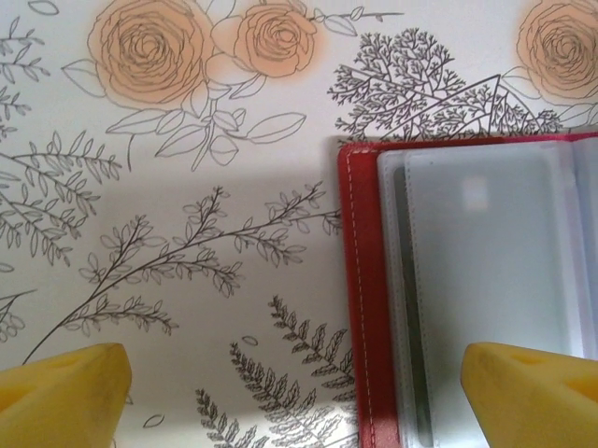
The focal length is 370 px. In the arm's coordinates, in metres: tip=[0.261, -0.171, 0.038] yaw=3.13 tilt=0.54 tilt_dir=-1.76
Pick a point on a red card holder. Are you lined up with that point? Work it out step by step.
Red card holder: pixel (358, 158)
Going straight down, the gripper lands at: (300, 335)
Error right in the picture: about 0.018 m
Error up in the picture: about 0.057 m
Picture right, in the arm's axes = (cos(yaw), sin(yaw)) = (cos(3.13), sin(3.13)) = (-1.000, 0.012)
Picture up, in the arm's axes = (-sin(yaw), cos(yaw)) = (-0.012, -1.000)
Move = error right * picture right + error up * picture up = 0.018 * (-1.000, 0.012) + 0.057 * (-0.012, -1.000) = (-0.019, -0.057) m
Target = tip + move = (0.261, -0.171) + (-0.019, -0.057) = (0.242, -0.228) m
Distance to move = sqrt((-0.019)^2 + (-0.057)^2) = 0.060 m
Lined up (within 0.02 m)? 0.060 >= 0.02, so no
